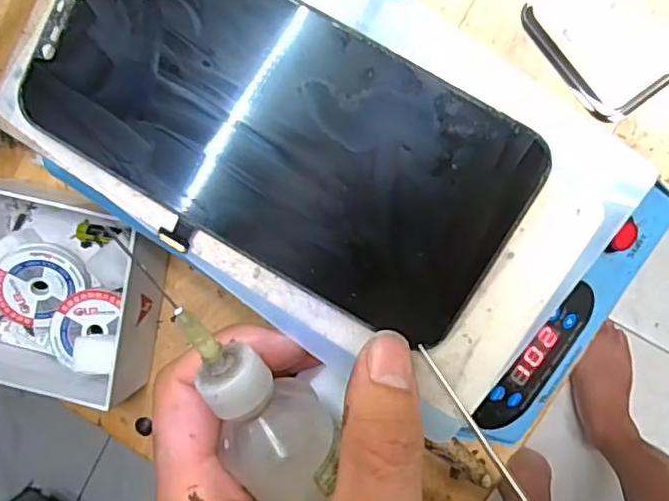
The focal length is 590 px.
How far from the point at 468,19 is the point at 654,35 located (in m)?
0.091

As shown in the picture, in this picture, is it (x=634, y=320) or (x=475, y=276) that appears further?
(x=634, y=320)

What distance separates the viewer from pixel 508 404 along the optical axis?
261mm

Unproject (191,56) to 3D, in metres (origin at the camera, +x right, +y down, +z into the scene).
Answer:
(-0.043, -0.059, 0.180)

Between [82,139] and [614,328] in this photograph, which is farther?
[614,328]

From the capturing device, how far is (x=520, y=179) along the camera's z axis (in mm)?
169

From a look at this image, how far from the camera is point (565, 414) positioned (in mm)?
1021

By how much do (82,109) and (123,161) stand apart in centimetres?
2.1

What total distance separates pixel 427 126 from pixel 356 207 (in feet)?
0.104

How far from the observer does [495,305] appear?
0.182 metres

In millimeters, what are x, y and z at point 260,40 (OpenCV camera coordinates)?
(-22, -63, 176)

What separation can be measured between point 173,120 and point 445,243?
0.092 meters

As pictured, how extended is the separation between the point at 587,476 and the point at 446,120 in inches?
40.01

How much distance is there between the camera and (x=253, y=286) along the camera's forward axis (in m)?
0.194

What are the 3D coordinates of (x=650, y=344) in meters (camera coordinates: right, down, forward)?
(0.521, 0.154, 0.975)

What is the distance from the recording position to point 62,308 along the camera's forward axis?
334 millimetres

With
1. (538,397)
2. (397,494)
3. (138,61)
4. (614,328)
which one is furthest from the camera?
(614,328)

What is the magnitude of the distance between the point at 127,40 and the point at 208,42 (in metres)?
0.026

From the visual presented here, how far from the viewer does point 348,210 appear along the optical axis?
0.588ft

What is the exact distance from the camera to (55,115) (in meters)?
0.191

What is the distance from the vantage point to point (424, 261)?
17.8cm

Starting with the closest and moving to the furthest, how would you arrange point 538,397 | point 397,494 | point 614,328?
point 397,494 < point 538,397 < point 614,328

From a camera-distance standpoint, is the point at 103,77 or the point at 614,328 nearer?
the point at 103,77
